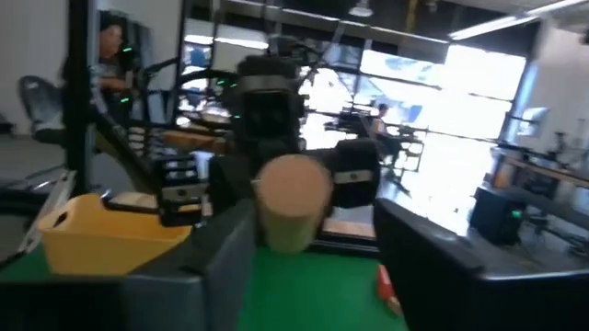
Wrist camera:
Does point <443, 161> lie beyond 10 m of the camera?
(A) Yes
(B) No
B
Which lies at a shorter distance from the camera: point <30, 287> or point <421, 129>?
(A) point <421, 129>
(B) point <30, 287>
B
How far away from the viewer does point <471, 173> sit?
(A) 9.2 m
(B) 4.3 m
B
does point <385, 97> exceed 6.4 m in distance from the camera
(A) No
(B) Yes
A
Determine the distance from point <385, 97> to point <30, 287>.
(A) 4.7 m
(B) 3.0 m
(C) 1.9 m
A
